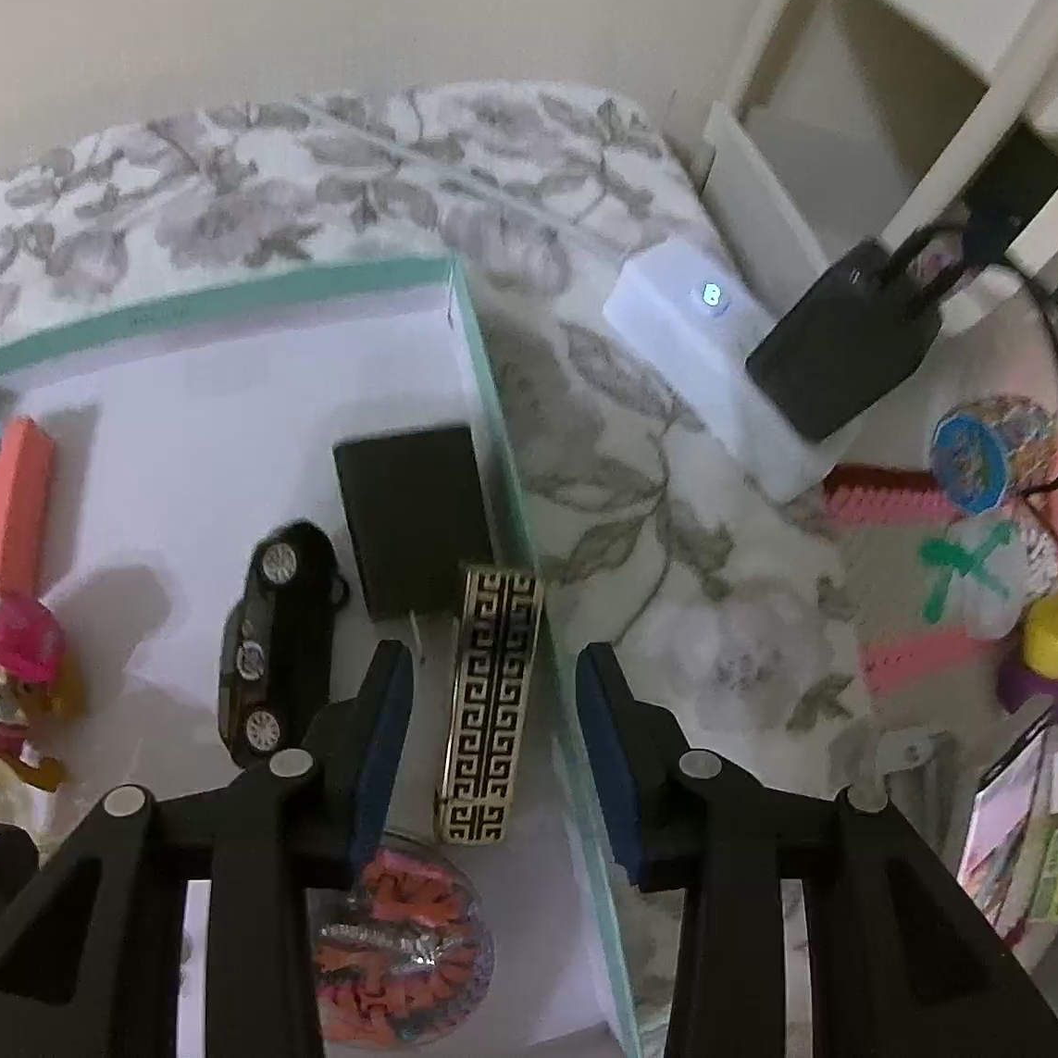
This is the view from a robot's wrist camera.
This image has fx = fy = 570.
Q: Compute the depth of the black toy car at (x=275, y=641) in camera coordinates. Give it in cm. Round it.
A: 14
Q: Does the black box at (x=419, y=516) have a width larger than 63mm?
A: no
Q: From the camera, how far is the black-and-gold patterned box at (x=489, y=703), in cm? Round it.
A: 14
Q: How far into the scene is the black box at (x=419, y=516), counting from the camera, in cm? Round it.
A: 16
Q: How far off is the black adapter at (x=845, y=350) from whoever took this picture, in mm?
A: 152
